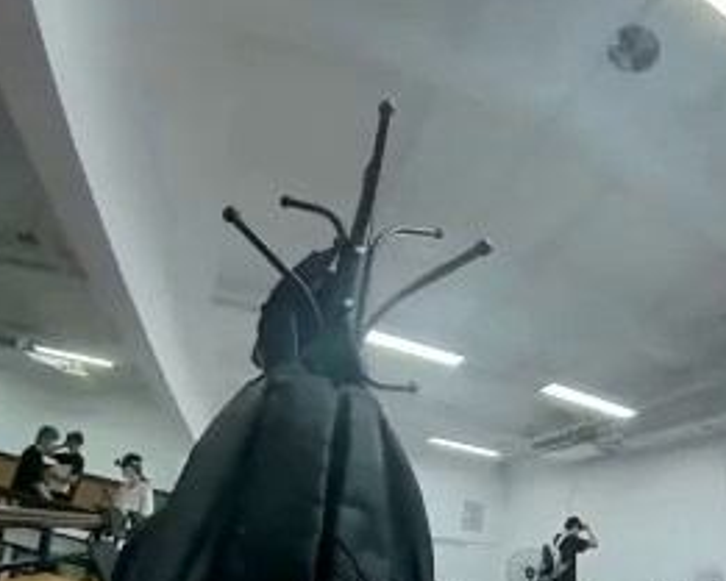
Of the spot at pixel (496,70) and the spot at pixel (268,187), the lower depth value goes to the spot at pixel (496,70).
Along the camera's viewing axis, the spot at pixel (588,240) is 3.16 m out.
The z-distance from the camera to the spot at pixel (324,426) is 0.31 m.
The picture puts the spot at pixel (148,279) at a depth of 2.34 m.
